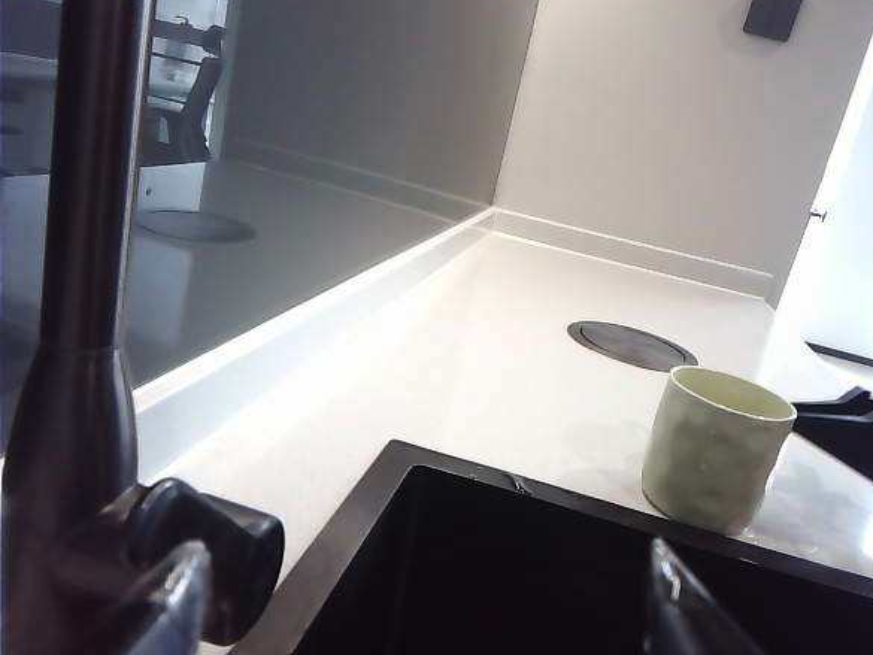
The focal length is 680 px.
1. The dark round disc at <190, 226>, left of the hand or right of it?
Left
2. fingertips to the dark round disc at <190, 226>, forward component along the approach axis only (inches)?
12.5 in
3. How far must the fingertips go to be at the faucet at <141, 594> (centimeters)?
3.5 cm
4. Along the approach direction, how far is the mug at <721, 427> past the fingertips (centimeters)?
29.2 cm
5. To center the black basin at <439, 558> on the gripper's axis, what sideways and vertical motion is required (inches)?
Left: 1.1 in; down: 12.0 in
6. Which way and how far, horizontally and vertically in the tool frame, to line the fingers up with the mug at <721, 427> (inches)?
Right: 6.3 in; down: 8.5 in
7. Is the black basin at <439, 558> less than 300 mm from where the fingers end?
No
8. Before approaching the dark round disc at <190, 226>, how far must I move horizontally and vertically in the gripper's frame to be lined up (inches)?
Left: 7.0 in; down: 3.3 in
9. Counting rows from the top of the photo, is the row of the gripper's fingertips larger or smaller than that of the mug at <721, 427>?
Larger
